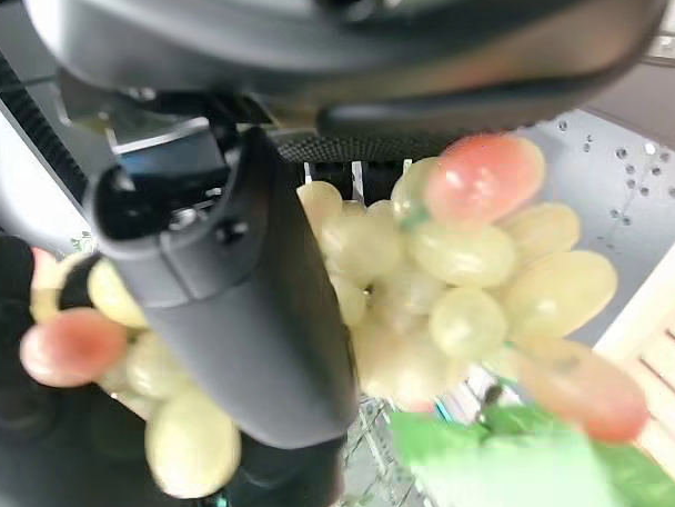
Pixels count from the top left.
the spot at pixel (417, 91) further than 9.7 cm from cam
No
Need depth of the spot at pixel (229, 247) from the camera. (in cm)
Approx. 4.9 cm
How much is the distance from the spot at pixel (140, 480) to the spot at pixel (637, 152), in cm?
Approx. 52.8 cm
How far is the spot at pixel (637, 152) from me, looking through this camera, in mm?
Approx. 381 mm
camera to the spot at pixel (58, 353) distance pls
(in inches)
Approx. 3.4 in
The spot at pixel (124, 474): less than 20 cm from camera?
Yes
